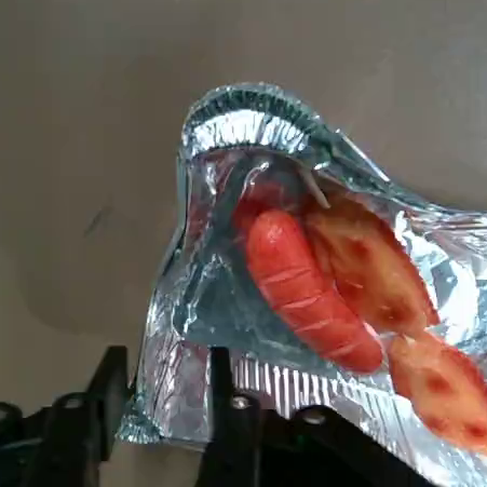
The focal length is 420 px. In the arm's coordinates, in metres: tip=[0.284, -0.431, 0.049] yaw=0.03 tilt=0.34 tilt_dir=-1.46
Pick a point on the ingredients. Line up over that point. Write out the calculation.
Ingredients: at (330, 292)
Going straight down, the gripper lands at: (171, 335)
Gap right in the picture ~ 0.069 m
Gap up in the picture ~ 0.010 m
Picture right, in the arm's axes = (cos(yaw), sin(yaw)) = (cos(0.03), sin(0.03)) = (1.000, 0.030)
Picture up, in the arm's axes = (-sin(yaw), cos(yaw)) = (-0.030, 1.000)
Move = gap right * picture right + gap up * picture up = 0.069 * (1.000, 0.030) + 0.010 * (-0.030, 1.000) = (0.069, 0.012) m
Goal = tip + move = (0.284, -0.431) + (0.069, 0.012) = (0.353, -0.419) m
Distance to move = sqrt(0.069**2 + 0.012**2) = 0.070 m
Lined up already (within 0.02 m)? 0.070 >= 0.02, so no
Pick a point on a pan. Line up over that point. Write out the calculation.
Pan: at (217, 282)
Going straight down, the gripper lands at: (171, 335)
Gap right in the picture ~ 0.020 m
Gap up in the picture ~ 0.013 m
Picture right, in the arm's axes = (cos(yaw), sin(yaw)) = (cos(0.03), sin(0.03)) = (1.000, 0.030)
Picture up, in the arm's axes = (-sin(yaw), cos(yaw)) = (-0.030, 1.000)
Move = gap right * picture right + gap up * picture up = 0.020 * (1.000, 0.030) + 0.013 * (-0.030, 1.000) = (0.020, 0.014) m
Goal = tip + move = (0.284, -0.431) + (0.020, 0.014) = (0.304, -0.417) m
Distance to move = sqrt(0.020**2 + 0.014**2) = 0.024 m
Lined up already (within 0.02 m)? 0.024 >= 0.02, so no
